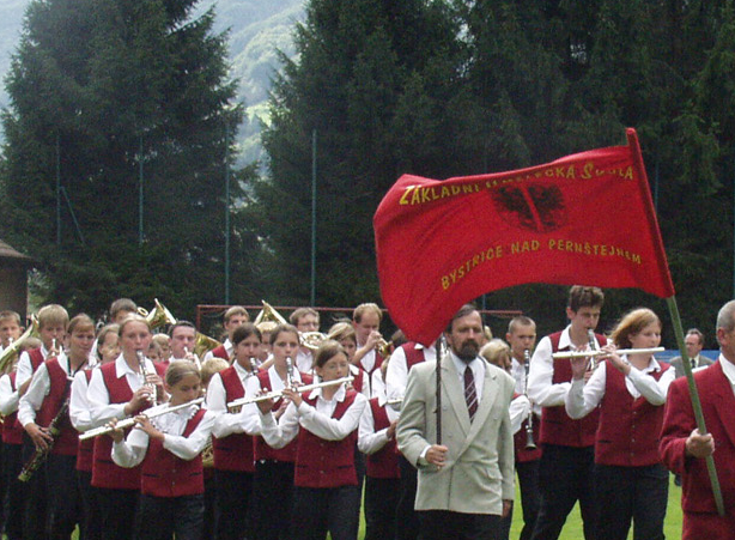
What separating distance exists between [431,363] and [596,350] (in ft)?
5.10

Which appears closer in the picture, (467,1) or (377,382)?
(377,382)

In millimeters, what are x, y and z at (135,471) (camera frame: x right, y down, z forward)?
(-1408, 1231, 8781)

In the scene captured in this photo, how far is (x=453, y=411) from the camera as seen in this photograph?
25.6 feet

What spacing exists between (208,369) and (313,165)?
24.0 meters

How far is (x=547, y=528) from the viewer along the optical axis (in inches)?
375

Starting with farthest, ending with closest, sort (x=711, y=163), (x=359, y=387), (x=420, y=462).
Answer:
(x=711, y=163)
(x=359, y=387)
(x=420, y=462)

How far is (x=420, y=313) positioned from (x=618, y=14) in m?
27.4

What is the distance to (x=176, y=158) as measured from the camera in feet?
117

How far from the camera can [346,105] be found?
3388 centimetres

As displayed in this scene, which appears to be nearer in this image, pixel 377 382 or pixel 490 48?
pixel 377 382

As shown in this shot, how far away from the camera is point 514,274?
23.5ft

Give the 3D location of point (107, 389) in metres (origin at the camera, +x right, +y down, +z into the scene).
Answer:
(-1.60, 0.74, 8.93)

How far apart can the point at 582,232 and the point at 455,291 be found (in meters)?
0.83

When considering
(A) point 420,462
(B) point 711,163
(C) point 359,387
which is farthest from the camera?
(B) point 711,163

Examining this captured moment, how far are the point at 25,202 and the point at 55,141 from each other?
5.40ft

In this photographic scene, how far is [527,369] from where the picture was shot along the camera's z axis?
31.1 feet

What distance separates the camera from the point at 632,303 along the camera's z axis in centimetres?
3246

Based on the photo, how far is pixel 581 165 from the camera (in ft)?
22.3

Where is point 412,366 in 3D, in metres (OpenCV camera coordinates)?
(0.27, 0.59, 8.62)

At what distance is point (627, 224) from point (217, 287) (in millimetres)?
27359

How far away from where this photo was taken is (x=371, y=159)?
33.7m
